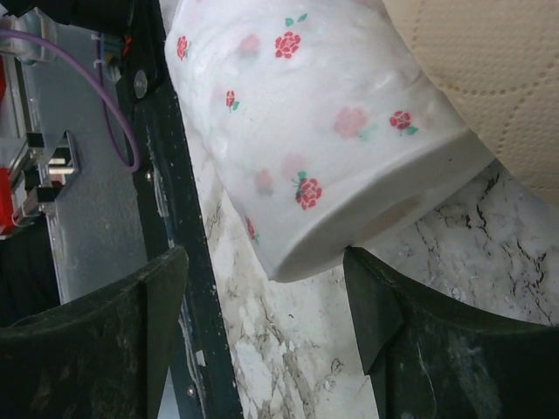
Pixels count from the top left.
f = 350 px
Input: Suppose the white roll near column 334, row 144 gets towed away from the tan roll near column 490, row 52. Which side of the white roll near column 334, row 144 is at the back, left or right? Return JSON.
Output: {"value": "right"}
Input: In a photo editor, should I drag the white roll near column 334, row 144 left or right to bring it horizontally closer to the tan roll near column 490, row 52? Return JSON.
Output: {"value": "right"}
